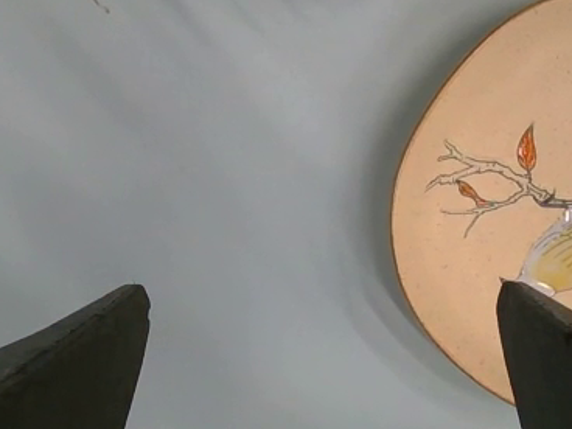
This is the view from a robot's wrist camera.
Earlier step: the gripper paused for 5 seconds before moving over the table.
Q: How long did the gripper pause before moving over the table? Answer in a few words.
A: 5 seconds
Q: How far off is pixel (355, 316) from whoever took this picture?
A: around 11.6 inches
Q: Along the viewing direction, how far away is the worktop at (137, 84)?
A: around 11.0 inches
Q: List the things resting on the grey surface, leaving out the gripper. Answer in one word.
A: Plate
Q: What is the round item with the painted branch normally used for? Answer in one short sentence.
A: It is normally used for serving or holding food.
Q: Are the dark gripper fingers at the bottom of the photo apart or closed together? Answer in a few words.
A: Apart
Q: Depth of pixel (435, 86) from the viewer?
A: around 11.1 inches
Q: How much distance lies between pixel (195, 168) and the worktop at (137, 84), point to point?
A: around 1.8 inches
